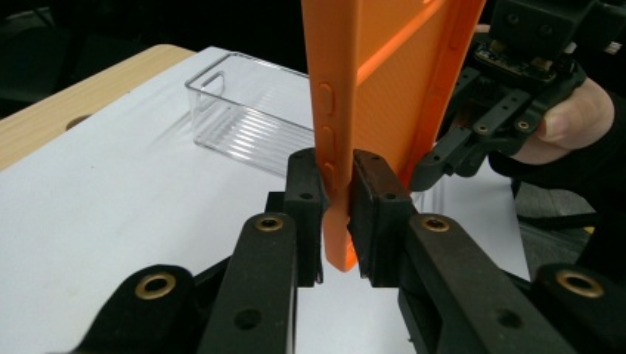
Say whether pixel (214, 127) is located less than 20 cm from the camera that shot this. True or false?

False.

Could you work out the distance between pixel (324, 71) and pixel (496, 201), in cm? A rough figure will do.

39 cm.

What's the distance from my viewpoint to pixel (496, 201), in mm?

384 mm.

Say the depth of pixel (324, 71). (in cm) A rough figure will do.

7 cm.

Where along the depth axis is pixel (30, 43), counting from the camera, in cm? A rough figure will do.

83 cm.

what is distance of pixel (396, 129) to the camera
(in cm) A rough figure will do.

13 cm.

